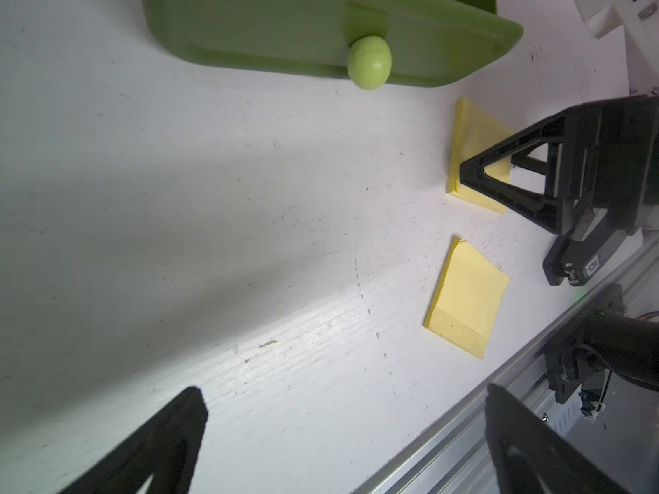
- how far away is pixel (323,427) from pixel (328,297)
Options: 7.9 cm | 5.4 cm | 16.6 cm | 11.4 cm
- 7.9 cm
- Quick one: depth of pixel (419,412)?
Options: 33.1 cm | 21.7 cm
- 21.7 cm
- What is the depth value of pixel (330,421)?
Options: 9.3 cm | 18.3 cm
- 18.3 cm
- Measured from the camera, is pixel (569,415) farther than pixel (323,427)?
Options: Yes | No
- Yes
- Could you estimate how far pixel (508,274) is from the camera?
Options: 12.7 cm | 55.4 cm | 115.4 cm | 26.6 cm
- 26.6 cm
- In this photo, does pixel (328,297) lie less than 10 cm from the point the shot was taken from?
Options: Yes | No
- No
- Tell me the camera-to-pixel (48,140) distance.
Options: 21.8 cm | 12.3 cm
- 12.3 cm
